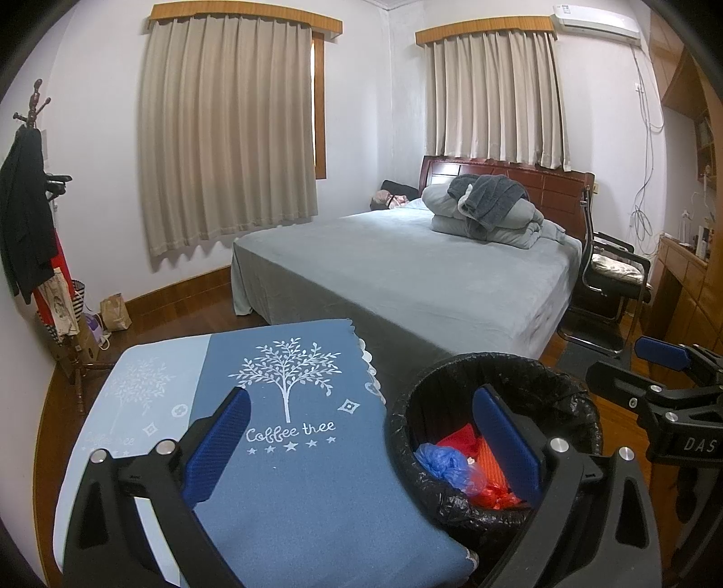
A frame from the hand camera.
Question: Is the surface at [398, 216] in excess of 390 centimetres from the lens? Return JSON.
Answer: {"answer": false}

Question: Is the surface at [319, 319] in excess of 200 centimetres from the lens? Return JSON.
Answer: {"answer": false}

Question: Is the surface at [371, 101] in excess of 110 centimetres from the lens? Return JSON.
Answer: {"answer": true}

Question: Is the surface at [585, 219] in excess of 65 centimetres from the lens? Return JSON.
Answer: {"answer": true}

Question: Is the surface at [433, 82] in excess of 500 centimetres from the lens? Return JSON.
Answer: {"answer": false}

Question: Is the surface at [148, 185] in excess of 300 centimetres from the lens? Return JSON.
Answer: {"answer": false}

